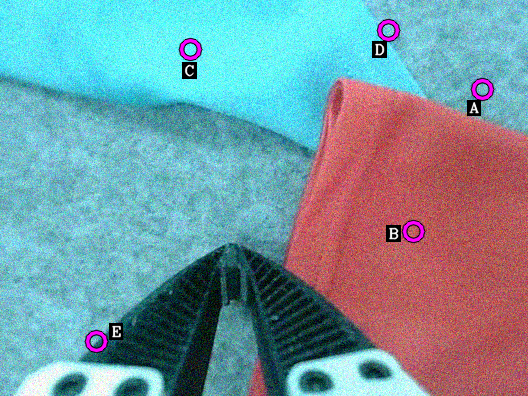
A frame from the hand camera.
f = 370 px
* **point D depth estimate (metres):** 0.125
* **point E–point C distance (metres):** 0.102
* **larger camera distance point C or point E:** point E
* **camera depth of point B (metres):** 0.125
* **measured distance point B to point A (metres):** 0.055
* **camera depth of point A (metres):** 0.128
